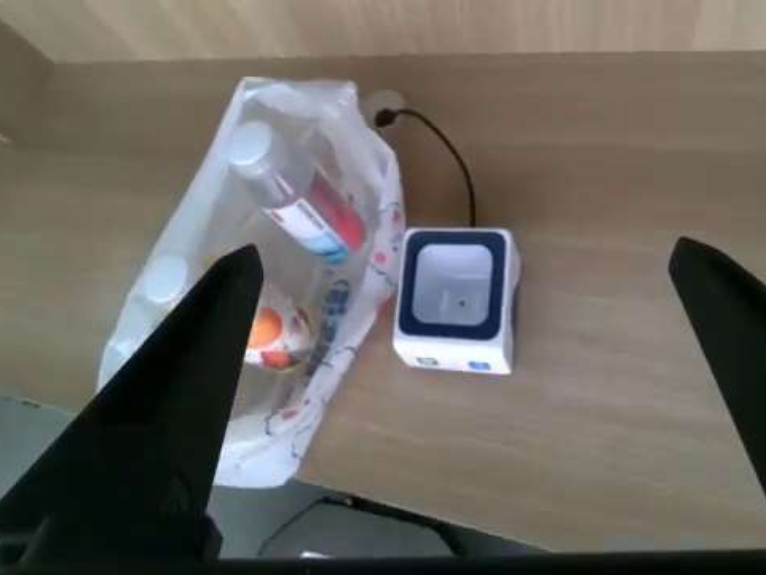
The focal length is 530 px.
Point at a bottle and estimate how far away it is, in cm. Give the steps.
Pixel: (291, 189)
Opposite edges: (268, 214), (320, 169)
Span in pixels = sqrt((320 - 268)^2 + (214 - 169)^2) = 69 px
True span ≈ 5.3 cm
Distance from the camera = focal length * true span / span in pixels = 530 * 5.3 / 69 = 40.7 cm
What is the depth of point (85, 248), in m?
0.662
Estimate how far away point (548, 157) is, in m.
0.527
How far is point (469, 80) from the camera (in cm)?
58.8
